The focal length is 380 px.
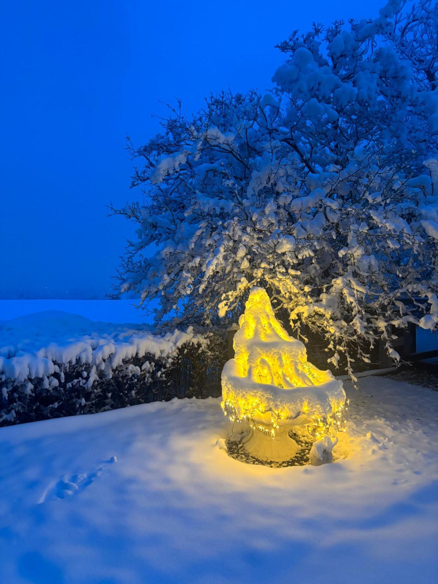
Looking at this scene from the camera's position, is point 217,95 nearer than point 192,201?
No

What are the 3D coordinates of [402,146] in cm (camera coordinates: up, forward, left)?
(281, 739, -354)

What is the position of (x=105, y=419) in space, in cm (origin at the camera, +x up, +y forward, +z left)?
(-161, 486, 143)

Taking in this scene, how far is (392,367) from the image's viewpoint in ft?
28.3

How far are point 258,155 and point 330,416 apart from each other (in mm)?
5165

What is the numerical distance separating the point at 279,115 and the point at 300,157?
193 centimetres

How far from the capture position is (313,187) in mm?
5922

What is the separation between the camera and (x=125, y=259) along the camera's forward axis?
794 centimetres

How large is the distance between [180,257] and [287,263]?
5.62 feet

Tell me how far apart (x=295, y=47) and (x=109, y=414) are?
905 cm

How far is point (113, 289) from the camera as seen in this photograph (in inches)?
306

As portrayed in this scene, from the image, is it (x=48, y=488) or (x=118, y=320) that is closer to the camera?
(x=48, y=488)

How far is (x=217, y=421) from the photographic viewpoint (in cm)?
503

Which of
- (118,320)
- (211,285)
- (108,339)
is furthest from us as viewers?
(118,320)

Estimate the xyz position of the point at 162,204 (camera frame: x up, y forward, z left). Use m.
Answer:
(1.76, 7.77, 1.15)

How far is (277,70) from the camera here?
820 centimetres

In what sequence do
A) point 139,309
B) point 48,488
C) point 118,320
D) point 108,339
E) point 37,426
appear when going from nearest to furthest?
point 48,488 < point 37,426 < point 108,339 < point 139,309 < point 118,320

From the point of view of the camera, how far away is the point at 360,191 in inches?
235

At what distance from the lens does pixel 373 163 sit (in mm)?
6363

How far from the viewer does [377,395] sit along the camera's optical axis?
6.54 meters

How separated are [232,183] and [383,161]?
102 inches

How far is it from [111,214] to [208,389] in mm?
3698
